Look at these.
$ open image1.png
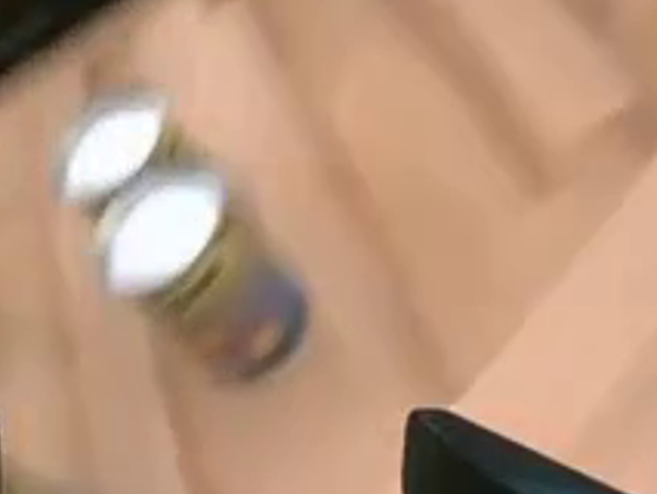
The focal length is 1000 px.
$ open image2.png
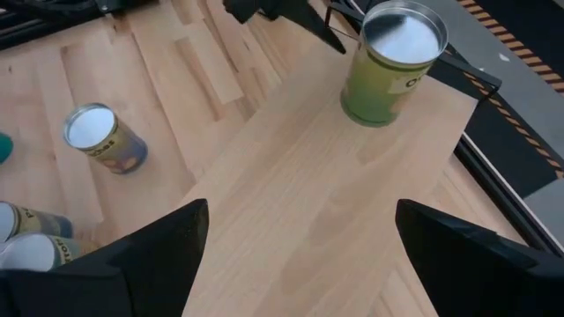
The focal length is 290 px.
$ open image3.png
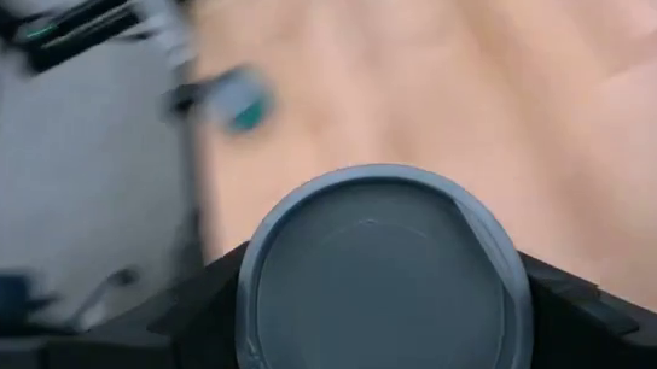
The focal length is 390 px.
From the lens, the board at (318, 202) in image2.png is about 27.7 centimeters away.
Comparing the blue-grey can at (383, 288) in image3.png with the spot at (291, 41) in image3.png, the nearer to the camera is the blue-grey can at (383, 288) in image3.png.
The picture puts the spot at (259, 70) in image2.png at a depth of 52.3 centimeters.
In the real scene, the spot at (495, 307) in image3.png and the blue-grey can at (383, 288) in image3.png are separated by 2.4 centimeters, point to point.
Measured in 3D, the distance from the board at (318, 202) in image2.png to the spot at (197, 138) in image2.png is 26.8 centimeters.
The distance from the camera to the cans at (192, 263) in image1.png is 43.2 centimeters.
